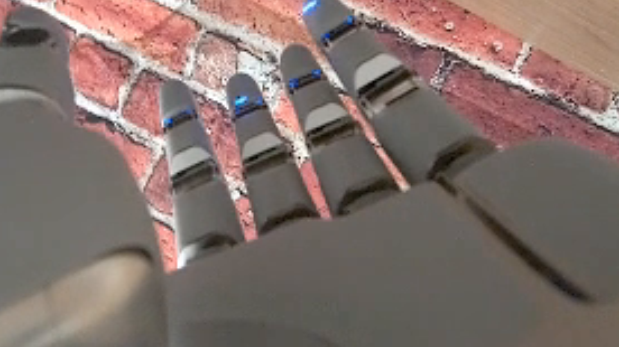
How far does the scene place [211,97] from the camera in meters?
0.536

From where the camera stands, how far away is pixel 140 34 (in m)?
0.531

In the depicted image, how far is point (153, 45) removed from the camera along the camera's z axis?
1.746ft

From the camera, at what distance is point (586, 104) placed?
0.523 metres

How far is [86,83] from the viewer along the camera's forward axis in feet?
1.766

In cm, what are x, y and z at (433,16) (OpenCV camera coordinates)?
(12.0, -14.7, 51.6)

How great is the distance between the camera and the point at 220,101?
0.536 m

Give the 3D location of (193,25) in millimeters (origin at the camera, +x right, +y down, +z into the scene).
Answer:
(-130, -152, 530)

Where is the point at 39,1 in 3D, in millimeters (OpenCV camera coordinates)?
(-318, -186, 523)

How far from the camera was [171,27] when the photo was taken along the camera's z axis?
1.739 ft

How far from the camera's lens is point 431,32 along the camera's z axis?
0.518 metres

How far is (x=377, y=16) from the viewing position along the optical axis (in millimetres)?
519
